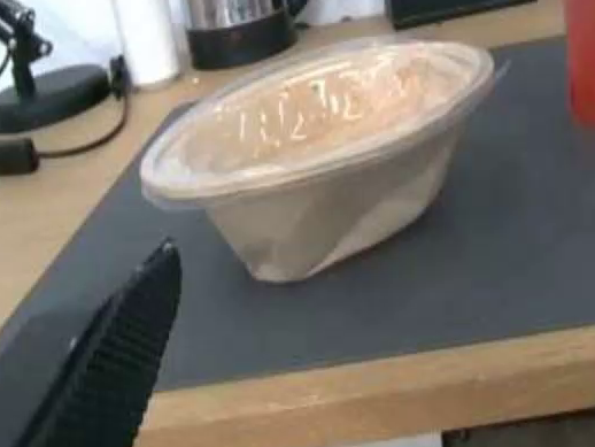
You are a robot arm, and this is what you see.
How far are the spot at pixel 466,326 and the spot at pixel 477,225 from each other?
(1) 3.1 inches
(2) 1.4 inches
1
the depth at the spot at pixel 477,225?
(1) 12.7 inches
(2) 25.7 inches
1
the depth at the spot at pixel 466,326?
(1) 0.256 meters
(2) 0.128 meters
1
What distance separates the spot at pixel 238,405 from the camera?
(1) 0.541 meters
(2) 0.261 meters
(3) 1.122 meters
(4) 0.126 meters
2
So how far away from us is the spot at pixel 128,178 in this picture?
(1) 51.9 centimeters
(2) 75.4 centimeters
1
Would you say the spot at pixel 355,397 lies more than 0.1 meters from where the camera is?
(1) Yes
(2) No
1
